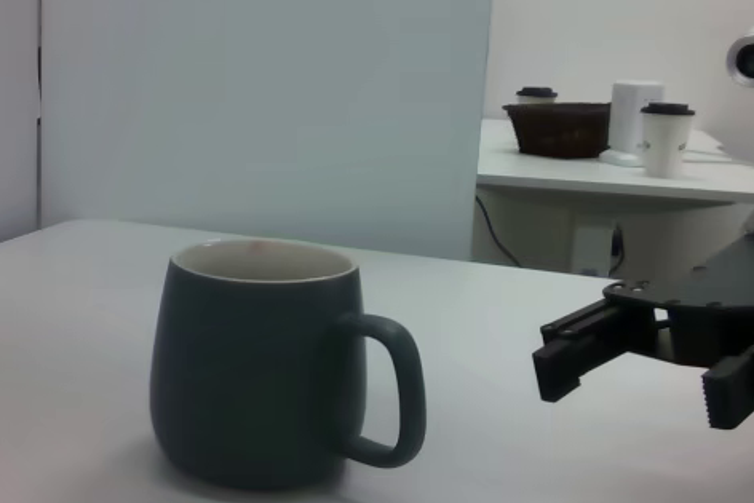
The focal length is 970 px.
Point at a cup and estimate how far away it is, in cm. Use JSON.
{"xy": [259, 374], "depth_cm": 38.6}
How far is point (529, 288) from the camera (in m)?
0.738
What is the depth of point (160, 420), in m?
0.410
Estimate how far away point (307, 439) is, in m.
0.395
